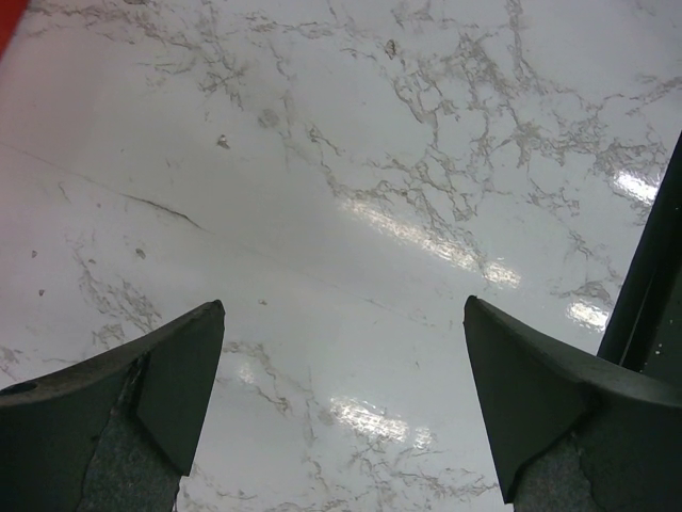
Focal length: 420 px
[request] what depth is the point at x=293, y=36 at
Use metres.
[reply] 0.269 metres
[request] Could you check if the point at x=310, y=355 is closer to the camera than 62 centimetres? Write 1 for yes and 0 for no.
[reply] 1
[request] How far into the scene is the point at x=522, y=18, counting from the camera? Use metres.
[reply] 0.297 metres
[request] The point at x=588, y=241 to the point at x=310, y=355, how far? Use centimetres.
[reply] 21.7 centimetres
